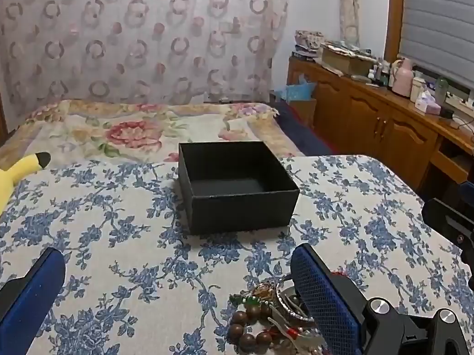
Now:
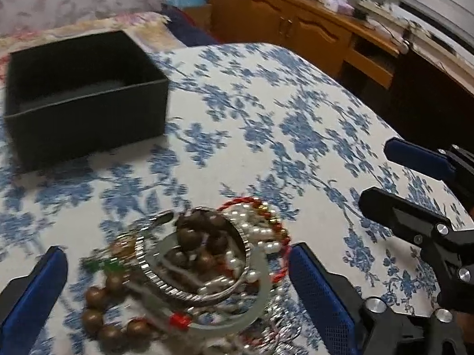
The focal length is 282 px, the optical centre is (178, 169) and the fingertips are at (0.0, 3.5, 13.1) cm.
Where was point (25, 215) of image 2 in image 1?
[191, 263]
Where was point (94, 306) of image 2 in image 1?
[240, 322]
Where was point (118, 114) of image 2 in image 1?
[264, 209]
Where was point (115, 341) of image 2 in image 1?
[249, 343]
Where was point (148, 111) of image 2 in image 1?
[282, 209]
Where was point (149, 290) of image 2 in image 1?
[280, 313]
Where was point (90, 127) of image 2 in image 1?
[245, 214]
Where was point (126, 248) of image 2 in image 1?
[262, 292]
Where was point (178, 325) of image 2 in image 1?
[292, 334]
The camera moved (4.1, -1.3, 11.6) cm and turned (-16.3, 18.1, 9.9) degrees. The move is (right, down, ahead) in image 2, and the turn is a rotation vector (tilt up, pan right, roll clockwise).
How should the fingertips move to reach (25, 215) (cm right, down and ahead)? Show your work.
In image 1: (191, 263)
Lens distortion: too large to triangulate
Depth by eye ~ 18.0 cm
Right of the camera ~ -11.0 cm
Down from the camera ~ 3.4 cm
From the fingertips = (right, down, depth) - fingertips = (-11.0, 3.4, 18.0) - (0.0, 3.5, 13.1) = (-11.0, -0.1, 4.9) cm
Between the fingers? no
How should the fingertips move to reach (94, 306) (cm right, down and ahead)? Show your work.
In image 1: (240, 322)
Lens distortion: too large to triangulate
Depth by eye ~ 13.8 cm
Right of the camera ~ -4.6 cm
Down from the camera ~ 7.6 cm
From the fingertips = (right, down, depth) - fingertips = (-4.6, 7.6, 13.8) - (0.0, 3.5, 13.1) = (-4.6, 4.1, 0.7) cm
Between the fingers? no
